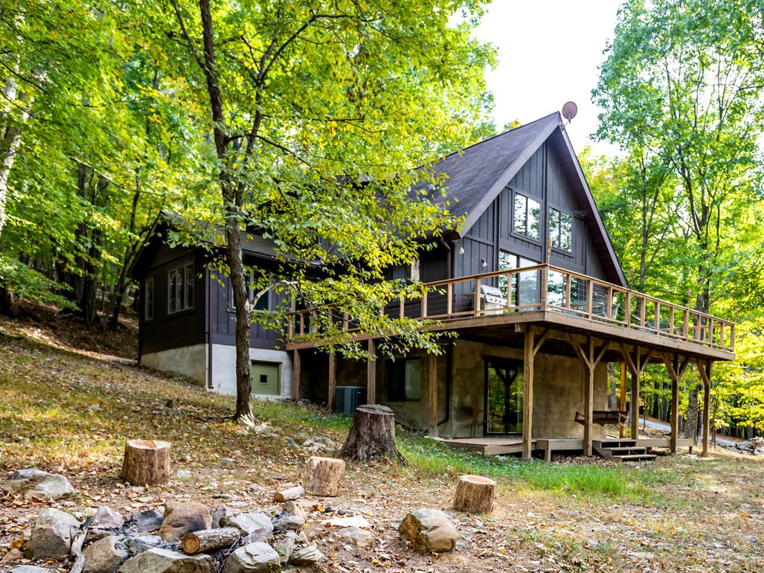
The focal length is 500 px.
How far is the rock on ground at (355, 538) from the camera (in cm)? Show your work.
Opposite edges: (338, 530), (374, 542)
Actual size ≈ 33.0 cm
Apparent size = √((374 − 338)² + (542 − 530)²) = 38 px
Depth = focal length × actual size / apparent size = 500 × 33.0 / 38 = 434.2 cm
